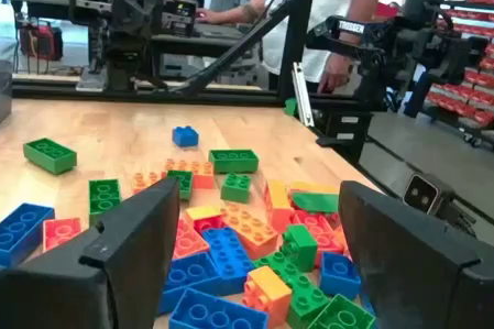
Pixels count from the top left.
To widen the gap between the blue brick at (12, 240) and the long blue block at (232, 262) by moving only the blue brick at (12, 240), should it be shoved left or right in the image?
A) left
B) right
A
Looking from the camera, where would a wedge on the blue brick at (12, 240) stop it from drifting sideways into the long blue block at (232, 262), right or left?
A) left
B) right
B
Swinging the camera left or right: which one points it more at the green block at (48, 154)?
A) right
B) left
B
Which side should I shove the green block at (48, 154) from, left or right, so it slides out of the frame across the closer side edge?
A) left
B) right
B
